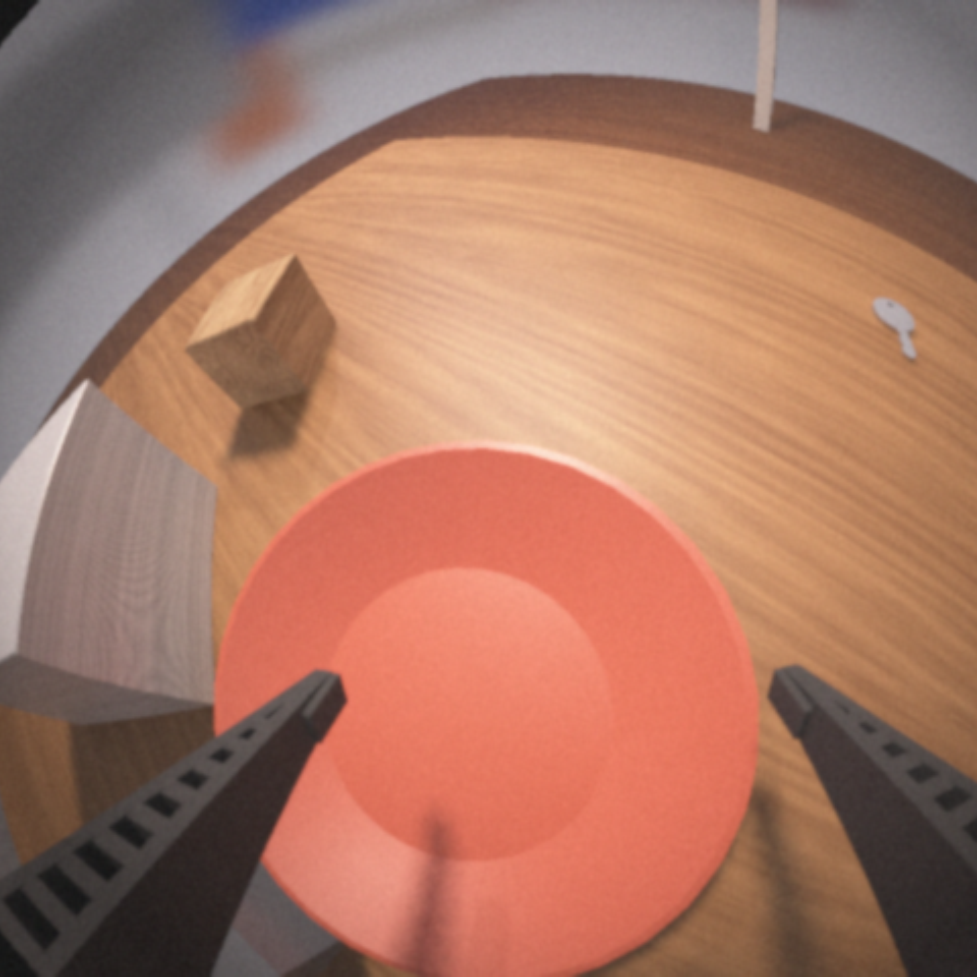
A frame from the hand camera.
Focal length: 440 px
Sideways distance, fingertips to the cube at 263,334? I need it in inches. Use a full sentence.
The left/right gap between the gripper fingers and the cube at 263,334 measures 5.5 in left.
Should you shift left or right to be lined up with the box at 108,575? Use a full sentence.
To grasp the box at 108,575, the jaws have to slide left.
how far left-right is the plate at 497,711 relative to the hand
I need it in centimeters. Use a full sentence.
The left/right gap between the gripper fingers and the plate at 497,711 measures 1.8 cm left.
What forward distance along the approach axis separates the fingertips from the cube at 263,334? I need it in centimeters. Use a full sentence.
In the pointing direction, the distance still to close between the jaws and the cube at 263,334 is 11.0 cm.
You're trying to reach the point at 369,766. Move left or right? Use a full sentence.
Relative to my fingers, the point at 369,766 is on my left.
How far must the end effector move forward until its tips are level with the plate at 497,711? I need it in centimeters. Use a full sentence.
Depth-wise, along the approach, the plate at 497,711 lies in front of the fingers by 3.6 cm.
